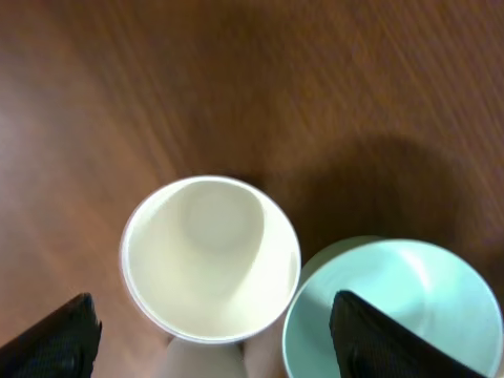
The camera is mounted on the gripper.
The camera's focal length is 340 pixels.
Moving forward 0.24 meters along where it's aimed, does the hand stay short of the teal bowl at pixel column 412, row 278?

No.

how far sideways is the teal bowl at pixel column 412, row 278 from the tool tip

Right 0.133 meters.

